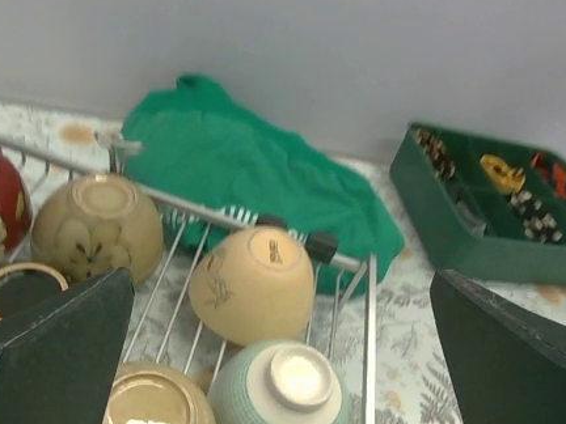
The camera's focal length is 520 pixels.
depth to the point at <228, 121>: 0.59 m
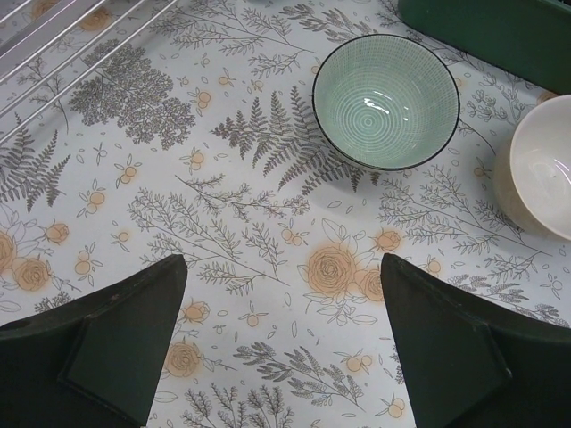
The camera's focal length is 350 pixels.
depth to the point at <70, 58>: 0.32 m
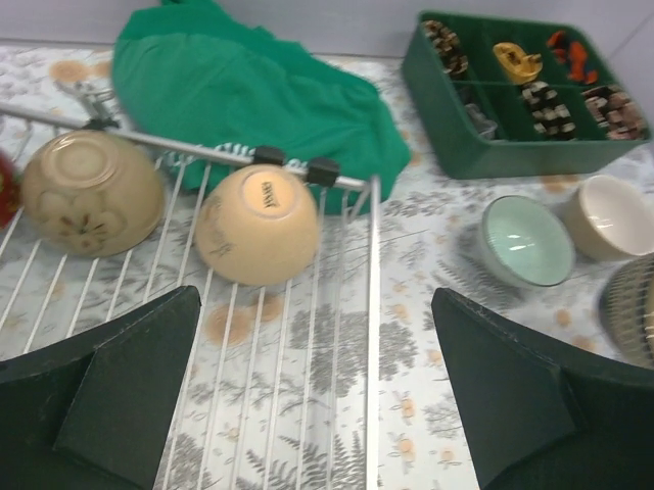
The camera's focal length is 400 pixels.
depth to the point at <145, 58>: 0.42 m
